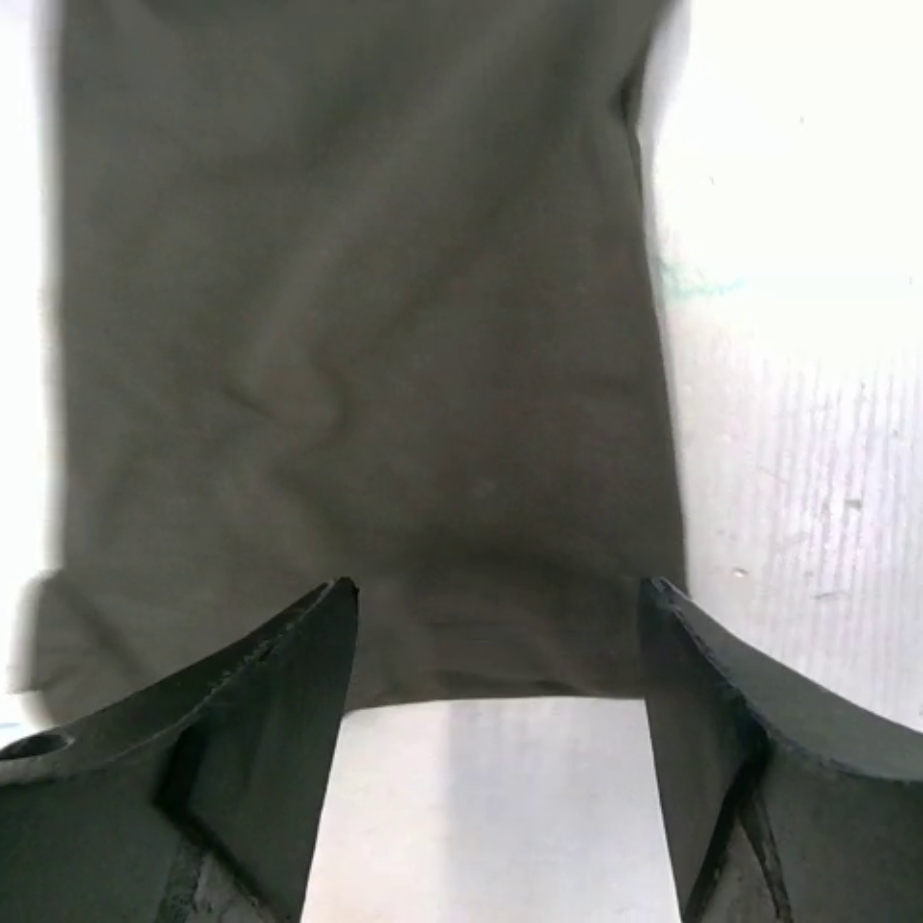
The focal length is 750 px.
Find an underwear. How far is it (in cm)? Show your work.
Location: (354, 347)
Opposite edges: (58, 360), (662, 360)
Size in the image = 662 - 58 = 604 px
True size: about 16.4 cm
Depth = focal length * true size / size in the image = 750 * 16.4 / 604 = 20.4 cm
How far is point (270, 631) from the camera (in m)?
0.113
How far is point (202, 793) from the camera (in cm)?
7.8
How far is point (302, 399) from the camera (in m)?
0.196
